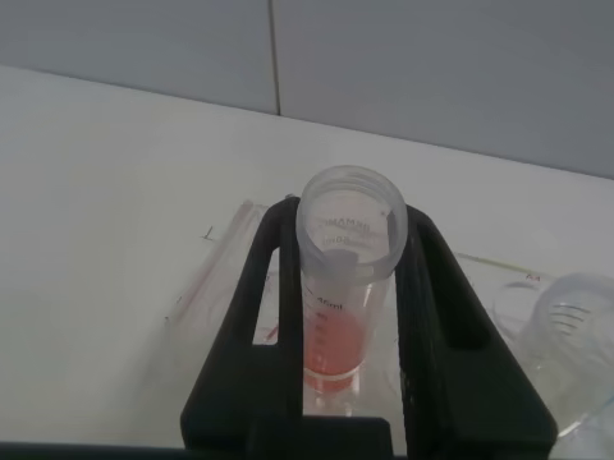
Measured from the camera, the farther of the surface at <188, 202> and the surface at <94, 91> is the surface at <94, 91>.
From the lens, the surface at <559, 123> is about 0.306 meters away.
Given the surface at <383, 216> and the surface at <308, 147>, the farther one from the lens is the surface at <308, 147>.
Along the camera's viewing axis, the surface at <91, 288> is 0.275 meters out.
From where the picture was taken, the surface at <35, 161> is about 0.371 meters away.
